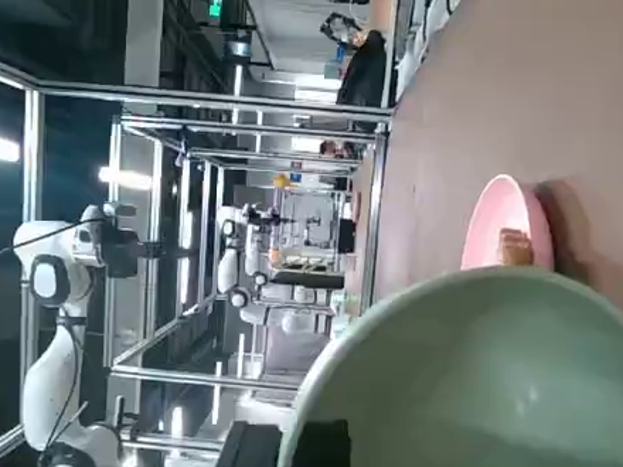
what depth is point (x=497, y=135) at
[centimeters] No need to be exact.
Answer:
Roughly 57 centimeters from the viewpoint.
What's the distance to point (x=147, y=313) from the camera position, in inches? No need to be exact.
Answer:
It's about 153 inches away.
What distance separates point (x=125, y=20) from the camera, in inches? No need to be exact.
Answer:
Maybe 204 inches.
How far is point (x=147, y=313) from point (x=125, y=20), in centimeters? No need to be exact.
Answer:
288 centimeters
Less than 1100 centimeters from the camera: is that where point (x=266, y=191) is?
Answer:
yes
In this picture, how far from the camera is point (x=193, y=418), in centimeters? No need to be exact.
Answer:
Looks like 557 centimeters.
